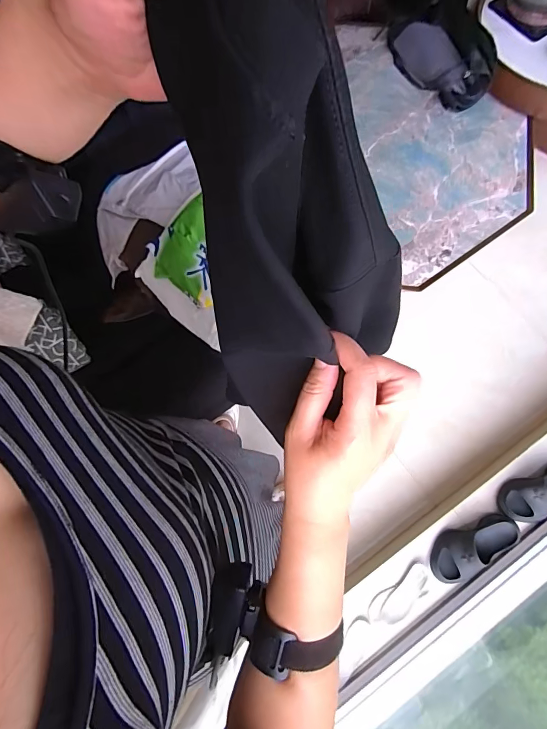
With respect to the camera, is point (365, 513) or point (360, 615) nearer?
point (360, 615)

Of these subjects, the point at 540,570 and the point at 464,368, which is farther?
the point at 464,368

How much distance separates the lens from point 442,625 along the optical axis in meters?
0.975

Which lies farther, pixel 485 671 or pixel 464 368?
pixel 464 368

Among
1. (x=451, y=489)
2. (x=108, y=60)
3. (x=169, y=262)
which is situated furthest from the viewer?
(x=451, y=489)

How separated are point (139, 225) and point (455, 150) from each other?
1.191m

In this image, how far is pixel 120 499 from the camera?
23.8 centimetres

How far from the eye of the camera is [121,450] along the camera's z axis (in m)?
0.270

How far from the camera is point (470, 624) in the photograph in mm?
969

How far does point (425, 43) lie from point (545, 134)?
0.613 metres

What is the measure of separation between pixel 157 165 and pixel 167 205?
118mm

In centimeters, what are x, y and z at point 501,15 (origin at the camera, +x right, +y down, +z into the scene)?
(84.9, -127.0, 144.0)

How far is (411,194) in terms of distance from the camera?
52.29 inches

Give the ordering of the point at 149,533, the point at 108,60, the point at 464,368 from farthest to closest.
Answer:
1. the point at 464,368
2. the point at 149,533
3. the point at 108,60

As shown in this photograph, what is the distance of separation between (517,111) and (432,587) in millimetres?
1690

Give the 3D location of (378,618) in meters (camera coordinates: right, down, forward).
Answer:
(0.301, 0.730, 1.012)

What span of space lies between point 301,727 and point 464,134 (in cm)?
175.4

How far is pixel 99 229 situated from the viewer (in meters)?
1.007

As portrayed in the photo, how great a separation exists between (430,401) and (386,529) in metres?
0.524

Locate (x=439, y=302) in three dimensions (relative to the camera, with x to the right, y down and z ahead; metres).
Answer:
(0.644, -0.226, 1.441)

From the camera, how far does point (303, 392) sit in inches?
10.42

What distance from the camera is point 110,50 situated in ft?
0.653

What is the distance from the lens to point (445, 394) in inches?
56.30
